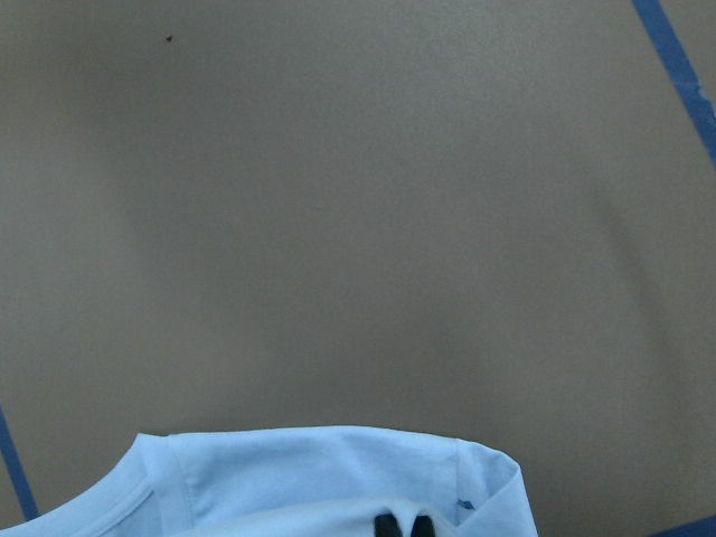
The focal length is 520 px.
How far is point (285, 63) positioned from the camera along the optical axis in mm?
267

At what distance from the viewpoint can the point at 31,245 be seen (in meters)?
0.297

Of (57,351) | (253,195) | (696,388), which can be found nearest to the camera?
(696,388)

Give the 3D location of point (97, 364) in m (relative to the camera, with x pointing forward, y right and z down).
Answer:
(0.285, -0.144, 0.054)

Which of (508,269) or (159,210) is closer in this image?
(508,269)

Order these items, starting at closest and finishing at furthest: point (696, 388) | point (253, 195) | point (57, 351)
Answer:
point (696, 388) < point (253, 195) < point (57, 351)

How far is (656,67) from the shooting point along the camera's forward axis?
0.230 m

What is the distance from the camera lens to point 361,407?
0.835 feet

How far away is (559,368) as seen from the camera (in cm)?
23.6

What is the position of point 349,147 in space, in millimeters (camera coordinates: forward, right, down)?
(259, -5, -60)

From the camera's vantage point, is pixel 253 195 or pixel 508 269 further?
pixel 253 195

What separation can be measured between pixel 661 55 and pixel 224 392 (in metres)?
0.263

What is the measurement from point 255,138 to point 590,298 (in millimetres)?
181

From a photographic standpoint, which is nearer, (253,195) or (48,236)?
(253,195)

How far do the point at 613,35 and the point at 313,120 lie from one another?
14.5 cm

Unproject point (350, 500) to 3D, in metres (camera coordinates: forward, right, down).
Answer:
(0.240, -0.004, 0.109)

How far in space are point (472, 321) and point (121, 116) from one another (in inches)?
8.62

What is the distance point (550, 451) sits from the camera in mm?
236

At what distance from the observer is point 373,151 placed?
0.256 m

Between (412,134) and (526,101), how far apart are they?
0.055 metres

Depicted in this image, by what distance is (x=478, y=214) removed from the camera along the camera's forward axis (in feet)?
0.804

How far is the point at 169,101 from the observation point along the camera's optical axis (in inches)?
11.04

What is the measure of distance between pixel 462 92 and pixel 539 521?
0.203 metres
